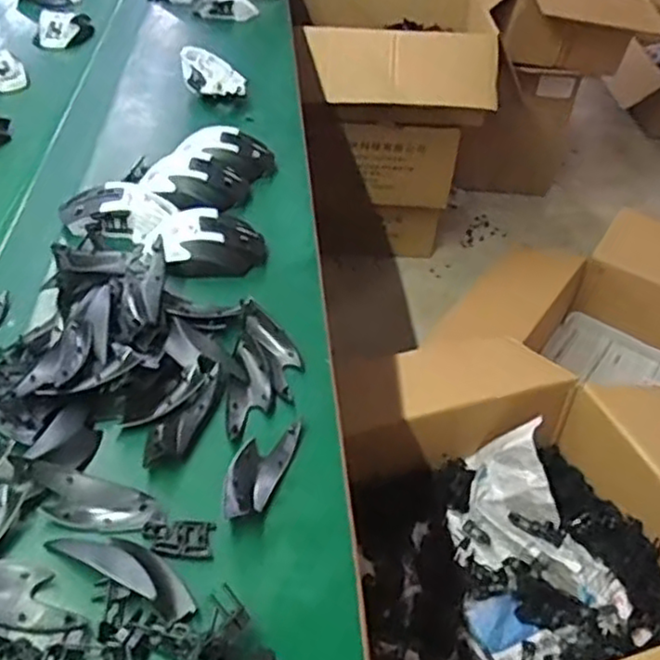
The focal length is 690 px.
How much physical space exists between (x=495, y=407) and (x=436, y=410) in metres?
0.096

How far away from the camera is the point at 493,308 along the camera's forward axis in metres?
1.769

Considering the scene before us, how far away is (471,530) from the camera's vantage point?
3.097ft

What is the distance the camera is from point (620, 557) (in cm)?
91.1

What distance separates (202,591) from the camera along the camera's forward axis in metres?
0.409

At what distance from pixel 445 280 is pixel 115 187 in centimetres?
124.3

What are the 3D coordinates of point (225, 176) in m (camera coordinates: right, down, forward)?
(-0.112, -0.163, 0.725)

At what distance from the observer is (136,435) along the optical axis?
496mm

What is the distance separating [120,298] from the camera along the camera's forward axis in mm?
574

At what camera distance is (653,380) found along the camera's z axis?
5.043 ft

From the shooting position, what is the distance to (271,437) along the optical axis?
503mm

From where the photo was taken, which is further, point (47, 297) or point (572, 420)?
point (572, 420)

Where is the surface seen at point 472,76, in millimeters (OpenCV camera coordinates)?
(291, -519, 1395)

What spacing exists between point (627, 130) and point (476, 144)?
905 millimetres

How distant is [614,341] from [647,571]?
0.785 meters

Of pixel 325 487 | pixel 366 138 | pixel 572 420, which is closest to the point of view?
pixel 325 487

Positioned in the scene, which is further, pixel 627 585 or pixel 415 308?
pixel 415 308

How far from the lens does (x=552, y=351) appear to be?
67.47 inches

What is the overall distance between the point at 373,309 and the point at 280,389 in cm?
116.6

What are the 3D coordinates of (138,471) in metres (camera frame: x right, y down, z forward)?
(-0.130, 0.096, 0.468)

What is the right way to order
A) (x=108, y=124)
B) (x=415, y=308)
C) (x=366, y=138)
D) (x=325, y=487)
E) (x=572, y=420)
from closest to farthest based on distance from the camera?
(x=325, y=487) → (x=108, y=124) → (x=572, y=420) → (x=366, y=138) → (x=415, y=308)

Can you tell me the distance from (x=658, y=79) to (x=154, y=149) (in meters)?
2.142
